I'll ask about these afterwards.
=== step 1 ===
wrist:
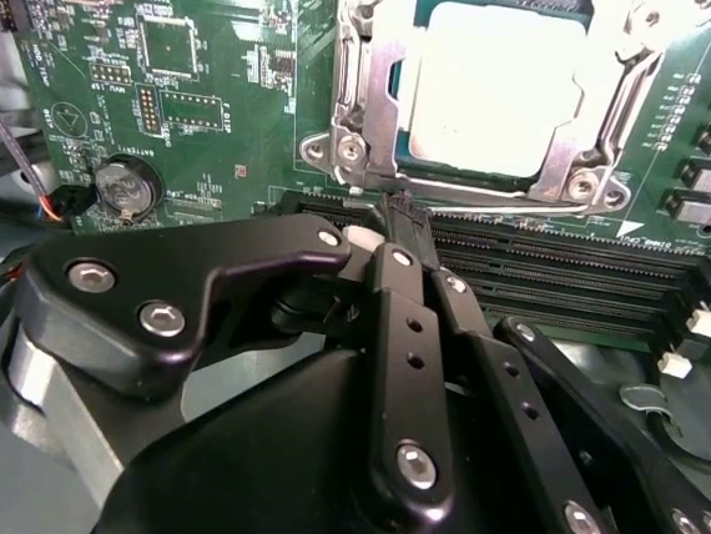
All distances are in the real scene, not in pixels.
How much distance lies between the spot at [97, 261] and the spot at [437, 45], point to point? 10 centimeters
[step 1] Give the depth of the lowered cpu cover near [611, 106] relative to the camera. 13 centimeters
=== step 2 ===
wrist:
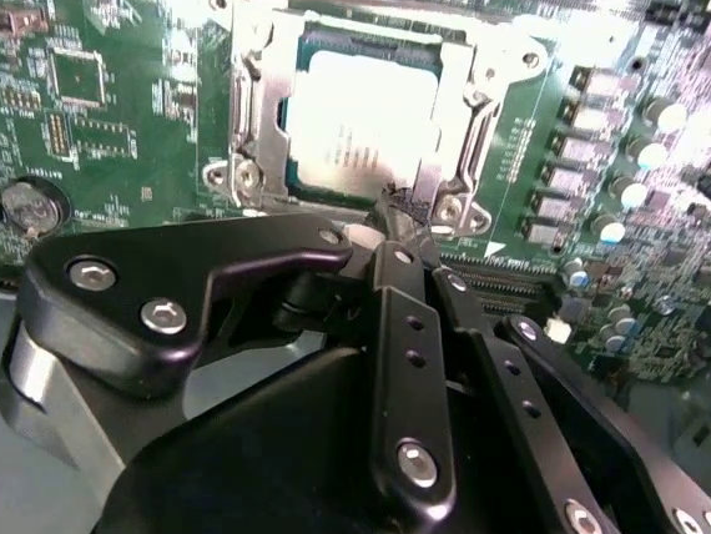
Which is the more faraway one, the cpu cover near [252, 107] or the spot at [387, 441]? The cpu cover near [252, 107]
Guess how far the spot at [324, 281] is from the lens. 11 centimeters
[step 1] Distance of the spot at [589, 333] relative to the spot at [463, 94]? 11 centimeters
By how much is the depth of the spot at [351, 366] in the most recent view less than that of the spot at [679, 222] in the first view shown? 7 centimeters
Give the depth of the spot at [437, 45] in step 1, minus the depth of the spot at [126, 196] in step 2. -5 centimeters
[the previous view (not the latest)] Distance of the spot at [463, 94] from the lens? 13 centimeters
